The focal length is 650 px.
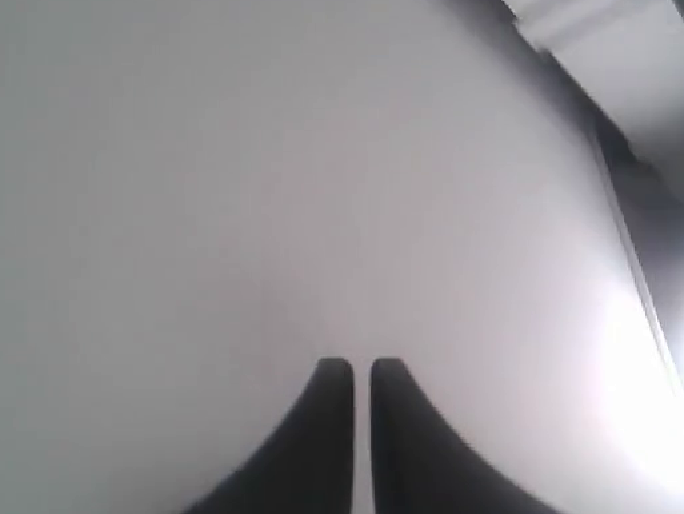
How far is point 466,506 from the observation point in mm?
65

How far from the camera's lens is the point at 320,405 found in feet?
0.306

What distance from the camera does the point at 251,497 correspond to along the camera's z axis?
70mm

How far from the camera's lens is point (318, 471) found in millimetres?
76

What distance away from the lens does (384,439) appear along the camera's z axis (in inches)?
3.41
